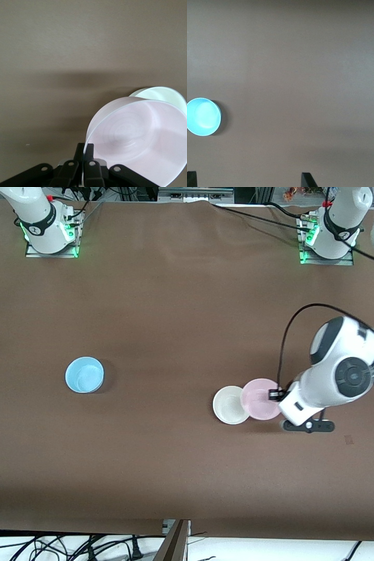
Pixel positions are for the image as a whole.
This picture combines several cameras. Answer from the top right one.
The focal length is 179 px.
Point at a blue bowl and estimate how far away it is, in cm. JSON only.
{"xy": [202, 116], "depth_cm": 58.1}
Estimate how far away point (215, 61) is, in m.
0.560
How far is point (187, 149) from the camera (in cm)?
61.0
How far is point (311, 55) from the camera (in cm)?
53.7
